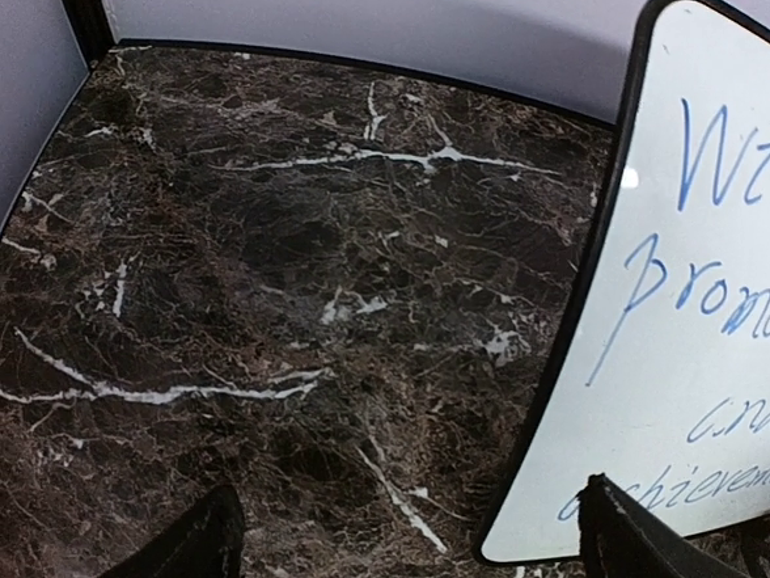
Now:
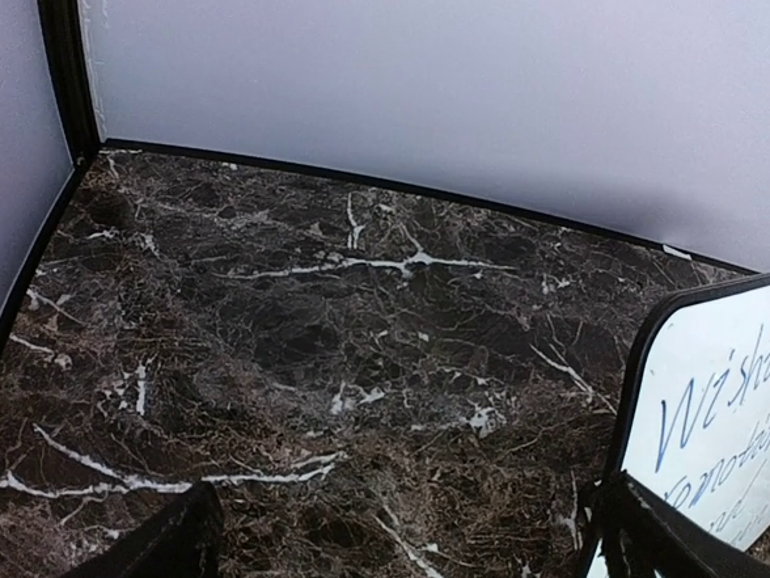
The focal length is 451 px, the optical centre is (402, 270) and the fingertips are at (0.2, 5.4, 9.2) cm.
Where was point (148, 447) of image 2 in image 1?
[120, 351]
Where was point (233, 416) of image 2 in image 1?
[211, 320]
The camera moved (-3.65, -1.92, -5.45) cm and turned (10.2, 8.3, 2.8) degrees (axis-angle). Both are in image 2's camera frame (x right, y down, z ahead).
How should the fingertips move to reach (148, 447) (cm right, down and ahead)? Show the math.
In image 1: (120, 351)
Lens distortion: large, but it has little effect on this depth
Without the rotation = (120, 351) rotated by (-10.2, -8.3, -2.8) degrees = (6, 471)
Disparity in x = 6 - 148 = -142 px
Pixels from centre = 6 - 402 = -396 px
Depth = (focal length × move right - pixels from centre × move ahead) / disparity = (451 × (-3.65) - (-396) × (-5.45)) / (-142) = (-1646.15 - 2158.2) / (-142) = -3804.35 / (-142) = 26.8 cm
Right of the camera ≈ -18.1 cm
Down from the camera ≈ 12.6 cm
Offset = (right, down, depth) - fingertips = (-18.1, 12.6, 26.8) - (0.2, 5.4, 9.2) = (-18.3, 7.2, 17.6) cm
If I closed now, would that point be between the fingertips? no
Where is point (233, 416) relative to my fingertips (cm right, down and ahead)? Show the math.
In image 1: (211, 320)
Lens distortion: large, but it has little effect on this depth
Without the rotation = (211, 320) rotated by (-10.2, -8.3, -2.8) degrees = (123, 424)
Disparity in x = 123 - 233 = -110 px
Pixels from centre = 123 - 402 = -279 px
Depth = (focal length × move right - pixels from centre × move ahead) / disparity = (451 × (-3.65) - (-279) × (-5.45)) / (-110) = (-1646.15 - 1520.55) / (-110) = -3166.7 / (-110) = 28.8 cm
Right of the camera ≈ -11.8 cm
Down from the camera ≈ 10.1 cm
Offset = (right, down, depth) - fingertips = (-11.8, 10.1, 28.8) - (0.2, 5.4, 9.2) = (-12.0, 4.7, 19.6) cm
If I closed now, would that point be between the fingertips? no
